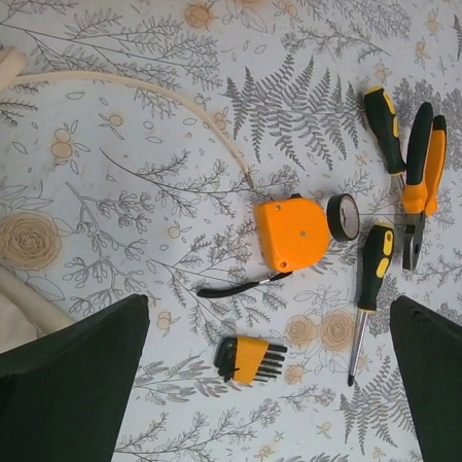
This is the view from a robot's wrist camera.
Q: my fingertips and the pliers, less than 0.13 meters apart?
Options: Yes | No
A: No
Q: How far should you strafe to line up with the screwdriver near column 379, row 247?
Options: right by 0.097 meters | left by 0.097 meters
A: right by 0.097 meters
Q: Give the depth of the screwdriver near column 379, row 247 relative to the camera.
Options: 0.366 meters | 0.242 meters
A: 0.366 meters
